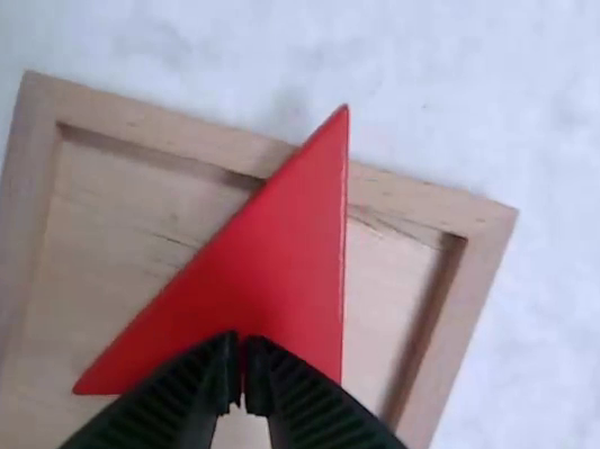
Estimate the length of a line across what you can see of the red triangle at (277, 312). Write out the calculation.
Real size ≈ 4.8 cm
Edge pixels: (206, 244), (342, 374)
Size in pixels = √((342 − 206)² + (374 − 244)²) = 188 px
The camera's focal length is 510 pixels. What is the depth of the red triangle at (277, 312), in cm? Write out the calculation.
Distance from the camera = focal length × real size / size in pixels = 510 × 4.8 / 188 = 13.0 cm
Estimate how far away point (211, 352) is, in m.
0.12
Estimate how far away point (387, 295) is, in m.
0.13
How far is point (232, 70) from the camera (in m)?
0.12
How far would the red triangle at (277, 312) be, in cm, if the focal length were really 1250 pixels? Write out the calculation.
Distance from the camera = focal length × real size / size in pixels = 1250 × 4.8 / 188 = 31.9 cm
